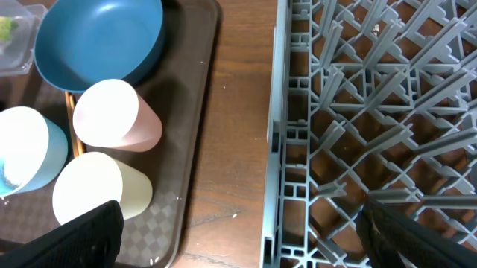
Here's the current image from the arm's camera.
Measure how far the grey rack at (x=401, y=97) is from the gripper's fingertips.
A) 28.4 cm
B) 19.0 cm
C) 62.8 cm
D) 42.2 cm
A)

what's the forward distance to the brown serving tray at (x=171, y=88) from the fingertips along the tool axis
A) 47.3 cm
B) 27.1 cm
B)

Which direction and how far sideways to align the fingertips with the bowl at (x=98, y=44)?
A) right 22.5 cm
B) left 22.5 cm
B)

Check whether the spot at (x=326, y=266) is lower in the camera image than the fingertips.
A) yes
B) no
A)

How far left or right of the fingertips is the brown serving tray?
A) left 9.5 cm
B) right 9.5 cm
A)

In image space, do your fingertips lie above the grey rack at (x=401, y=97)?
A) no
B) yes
A)

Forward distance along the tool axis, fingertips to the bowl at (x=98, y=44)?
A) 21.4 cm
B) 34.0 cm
B)

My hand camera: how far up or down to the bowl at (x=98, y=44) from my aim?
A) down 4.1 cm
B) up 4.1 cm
B)

